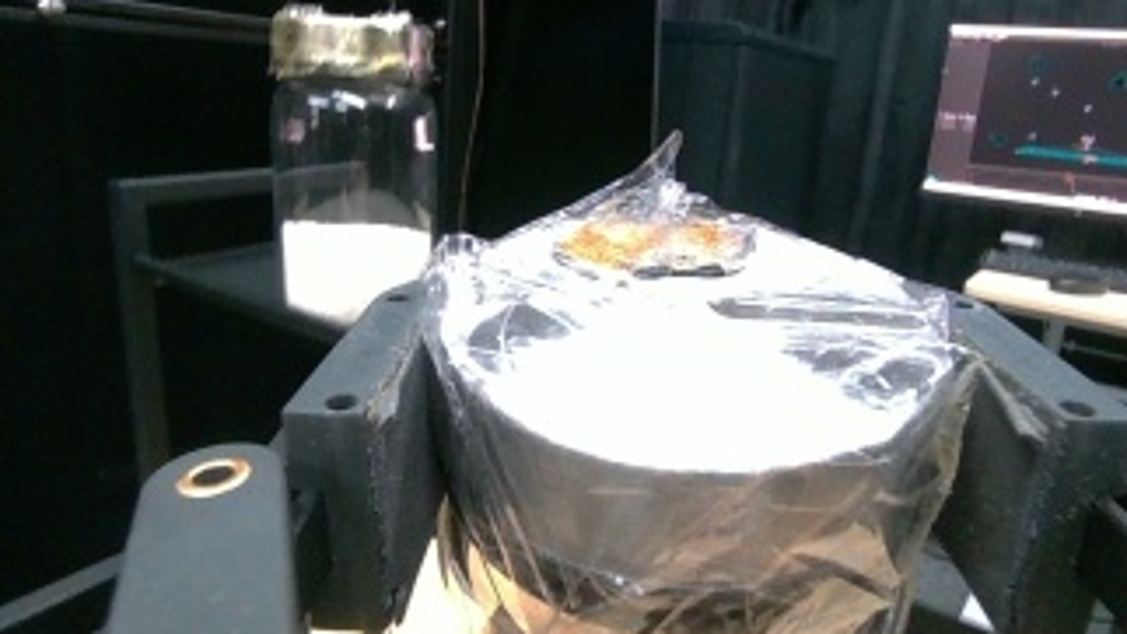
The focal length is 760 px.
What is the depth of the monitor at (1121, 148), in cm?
154.0
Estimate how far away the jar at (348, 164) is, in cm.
25.0
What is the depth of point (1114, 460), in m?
0.07
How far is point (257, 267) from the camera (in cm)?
31.5
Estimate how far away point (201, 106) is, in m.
1.13
